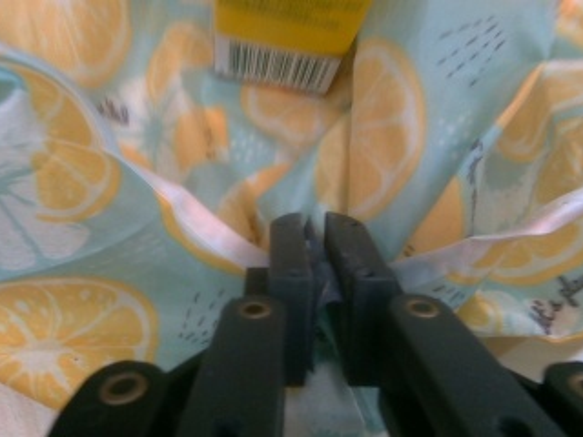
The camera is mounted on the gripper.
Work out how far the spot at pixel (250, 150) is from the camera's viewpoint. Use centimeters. approximately 12.1 centimeters
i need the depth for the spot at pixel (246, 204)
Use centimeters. approximately 11.4 centimeters
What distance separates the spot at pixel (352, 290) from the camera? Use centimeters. approximately 7.6 centimeters
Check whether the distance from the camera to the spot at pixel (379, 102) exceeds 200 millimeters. no
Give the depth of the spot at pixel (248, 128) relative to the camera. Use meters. approximately 0.123 meters
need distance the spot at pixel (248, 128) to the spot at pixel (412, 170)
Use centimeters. approximately 5.3 centimeters
